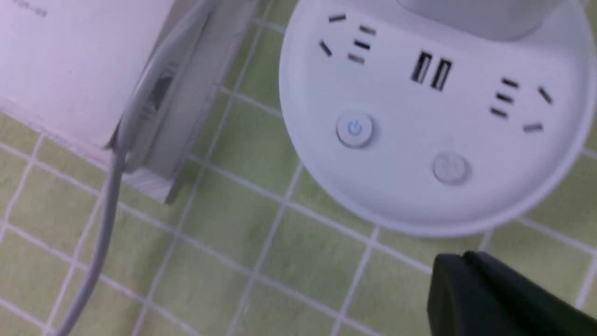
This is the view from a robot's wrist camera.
Camera distance of the point at (92, 312) (meters)? Leave out the unit.
0.227
Now find how far the point at (366, 279) is from the point at (397, 194). Measure in meters. Leave out the unit.
0.053
What's the z-distance of the point at (524, 268) from the camera (meters)? Leave out the unit.
0.198
Are the camera and the point at (530, 312) separated by more than 0.12m?
No
